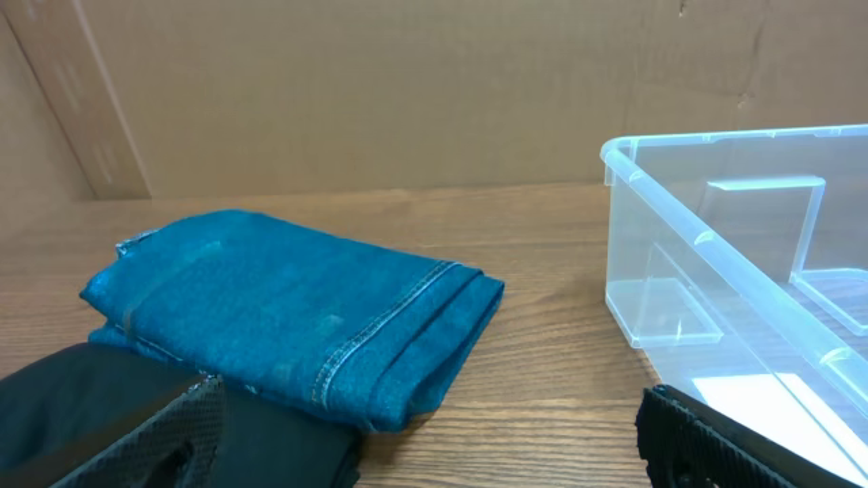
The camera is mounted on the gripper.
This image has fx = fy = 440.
Where is the black cloth at (86, 387) left-right relative to the gripper fingers, and how far in mm? A rough figure will do. Just the number. Count right as positive.
-217
find the forward offset of the blue denim cloth at (335, 320) from the fingertips along the gripper's pointing direction
Report lengths in mm. A rough figure will do. Just the number.
179
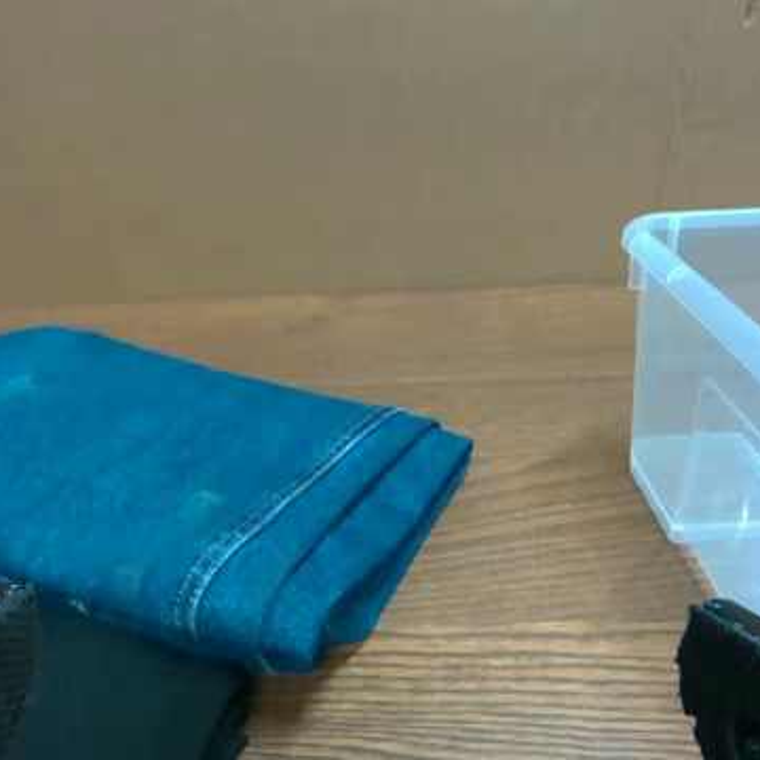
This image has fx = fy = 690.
Where is the blue denim cloth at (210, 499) left-right relative to the gripper fingers, and how far in mm? A rough figure will do. Just the number. Use signs: + is right.
-68
find the forward offset of the blue denim cloth from the fingertips along the gripper's pointing direction
Report lengths in mm. A rough figure will do. Just the number.
178
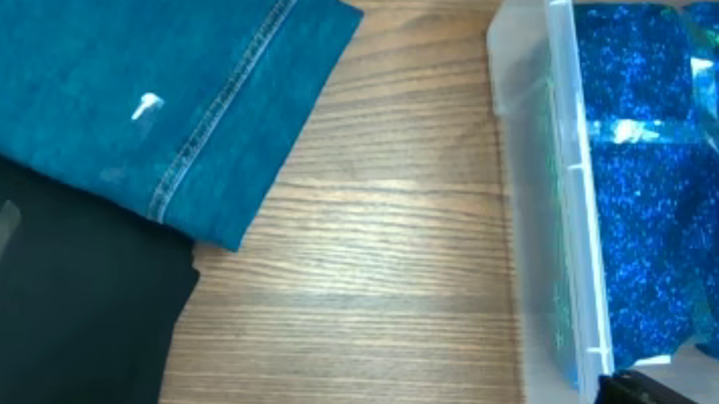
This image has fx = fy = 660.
Where is the blue denim cloth at (29, 11) left-right relative to the gripper fingers, and how far in mm? A rough figure will do. Just the number. Count right as positive.
-152
find the forward offset of the blue denim cloth at (29, 11) from the fingertips along the gripper's pointing direction
Report lengths in mm. A rough figure will do. Just the number.
310
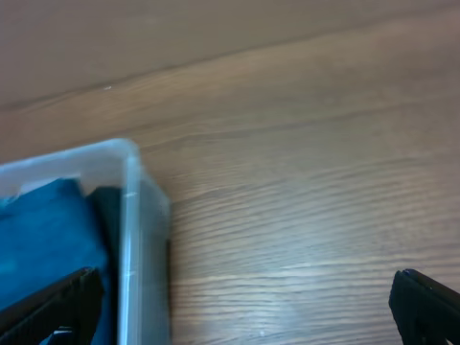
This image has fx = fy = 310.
Where is the blue cloth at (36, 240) left-right relative to the gripper fingers, and how far in mm? A rough figure will do. Just the number. Count right as positive.
-233
find the forward offset of the blue cloth from the fingertips along the gripper's pointing direction
Report lengths in mm. A rough figure will do. Just the number.
205
